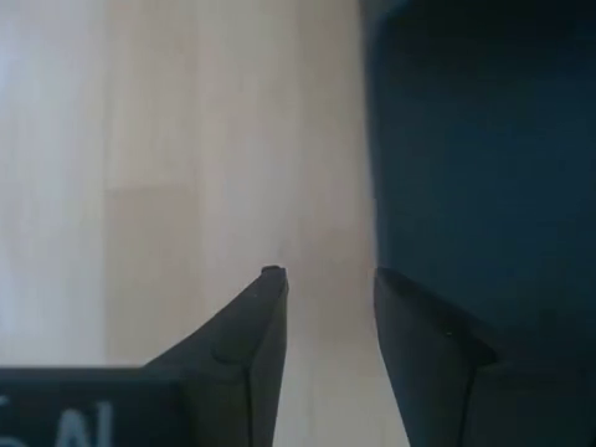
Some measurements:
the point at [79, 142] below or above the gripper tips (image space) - above
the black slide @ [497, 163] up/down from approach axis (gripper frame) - up 22 mm
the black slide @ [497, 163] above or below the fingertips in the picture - above
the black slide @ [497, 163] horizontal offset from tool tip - right 70 mm
